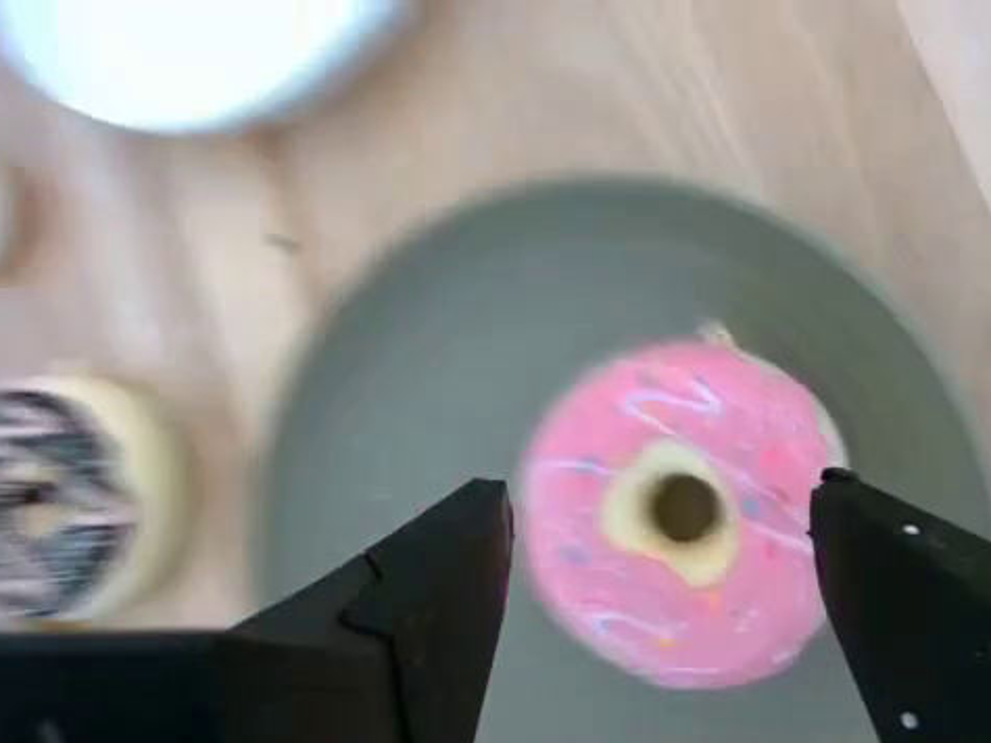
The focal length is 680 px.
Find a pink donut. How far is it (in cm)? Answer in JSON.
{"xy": [691, 397], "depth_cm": 15.3}
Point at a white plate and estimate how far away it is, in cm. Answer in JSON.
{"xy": [167, 65], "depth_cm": 22.0}
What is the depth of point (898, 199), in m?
0.172
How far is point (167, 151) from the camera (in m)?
0.235
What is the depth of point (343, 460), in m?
0.207
